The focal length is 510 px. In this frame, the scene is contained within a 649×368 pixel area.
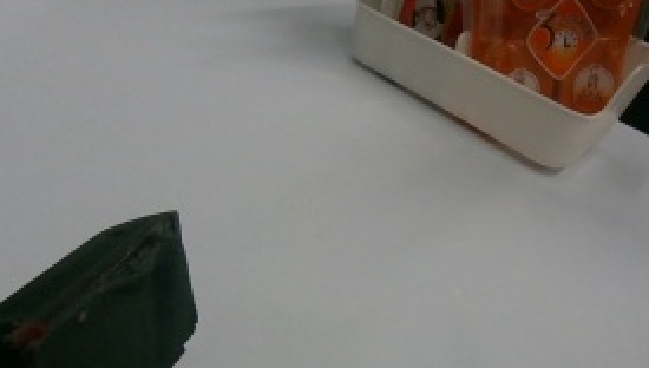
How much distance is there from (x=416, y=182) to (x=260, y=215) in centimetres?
10.7

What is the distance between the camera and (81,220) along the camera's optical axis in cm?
23.4

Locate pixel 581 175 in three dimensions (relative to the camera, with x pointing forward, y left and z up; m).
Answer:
(0.382, -0.202, 0.007)

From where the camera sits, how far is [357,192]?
0.975ft

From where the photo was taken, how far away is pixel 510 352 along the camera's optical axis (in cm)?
21.9

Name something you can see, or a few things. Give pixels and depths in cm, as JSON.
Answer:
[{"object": "tray", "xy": [501, 112], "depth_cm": 36.9}]

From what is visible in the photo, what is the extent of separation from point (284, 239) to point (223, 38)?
0.239m

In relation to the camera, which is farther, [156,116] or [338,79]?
[338,79]

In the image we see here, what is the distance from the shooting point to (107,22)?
405mm

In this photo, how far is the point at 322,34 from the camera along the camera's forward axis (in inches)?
19.49

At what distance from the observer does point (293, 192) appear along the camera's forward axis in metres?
0.284

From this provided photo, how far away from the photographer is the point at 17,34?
360mm

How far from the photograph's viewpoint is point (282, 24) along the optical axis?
48.9 centimetres

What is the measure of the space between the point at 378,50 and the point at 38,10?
24.7 centimetres

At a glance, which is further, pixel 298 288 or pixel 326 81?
pixel 326 81

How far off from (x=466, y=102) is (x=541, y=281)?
16.9 centimetres

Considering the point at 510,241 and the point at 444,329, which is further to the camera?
the point at 510,241

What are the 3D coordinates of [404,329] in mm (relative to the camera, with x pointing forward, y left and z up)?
(219, -35, -64)
